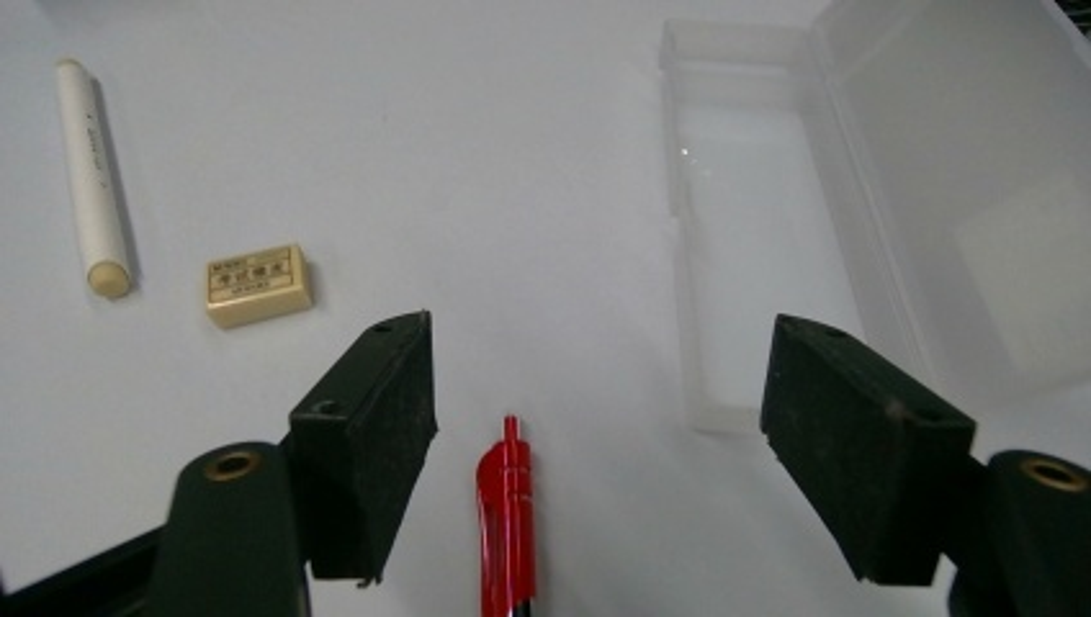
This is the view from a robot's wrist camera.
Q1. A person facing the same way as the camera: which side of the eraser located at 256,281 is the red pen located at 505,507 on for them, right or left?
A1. right

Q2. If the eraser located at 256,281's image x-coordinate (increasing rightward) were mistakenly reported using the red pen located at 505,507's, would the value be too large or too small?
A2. too large

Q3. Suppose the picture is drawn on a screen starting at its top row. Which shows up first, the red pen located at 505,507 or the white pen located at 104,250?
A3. the white pen

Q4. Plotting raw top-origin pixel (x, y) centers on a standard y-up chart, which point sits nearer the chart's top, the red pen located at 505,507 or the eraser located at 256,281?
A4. the red pen

